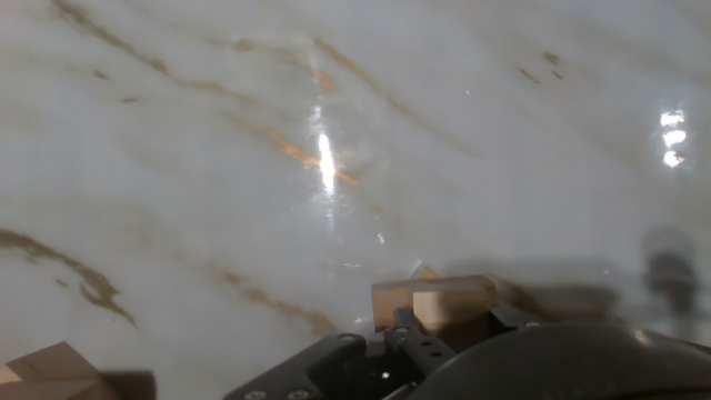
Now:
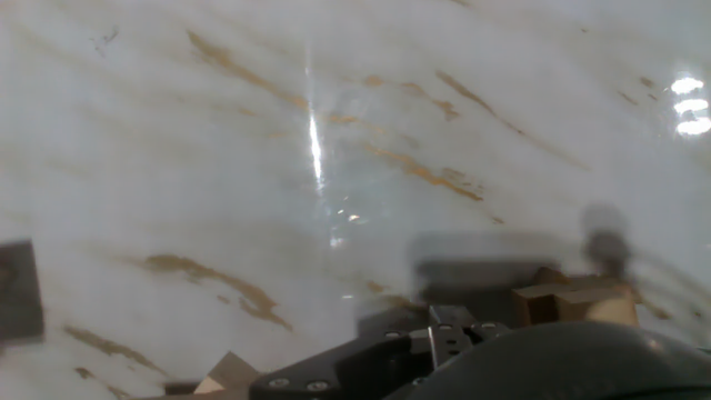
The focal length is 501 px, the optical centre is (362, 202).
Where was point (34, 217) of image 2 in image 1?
out of view
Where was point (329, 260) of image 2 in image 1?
[182, 245]
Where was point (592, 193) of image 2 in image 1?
[483, 182]
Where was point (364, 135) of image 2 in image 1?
[230, 105]
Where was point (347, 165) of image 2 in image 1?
[209, 138]
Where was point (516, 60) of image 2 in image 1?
[403, 29]
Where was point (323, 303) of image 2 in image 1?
[172, 294]
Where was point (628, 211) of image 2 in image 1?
[524, 205]
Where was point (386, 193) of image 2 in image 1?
[250, 172]
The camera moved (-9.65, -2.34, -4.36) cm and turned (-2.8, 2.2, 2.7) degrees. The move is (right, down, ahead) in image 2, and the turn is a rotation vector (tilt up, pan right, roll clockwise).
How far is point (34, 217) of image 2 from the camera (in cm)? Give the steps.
Match in image 1: out of view, so can't triangulate
Estimated depth ≈ 34.6 cm
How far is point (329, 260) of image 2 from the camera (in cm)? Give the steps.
Match in image 1: (182, 245)
Lens distortion: small
With the camera's turn undone = (182, 245) rotated by (2.8, -2.2, -2.7) degrees = (162, 230)
Parallax in x = 162 − 329 = -167 px
Pixels from centre = 162 − 362 = -200 px
Depth = (focal length × move right − pixels from centre × move ahead) / parallax = (501 × (-9.65) − (-200) × (-4.36)) / (-167) = (-4834.65 − 872) / (-167) = -5706.65 / (-167) = 34.2 cm
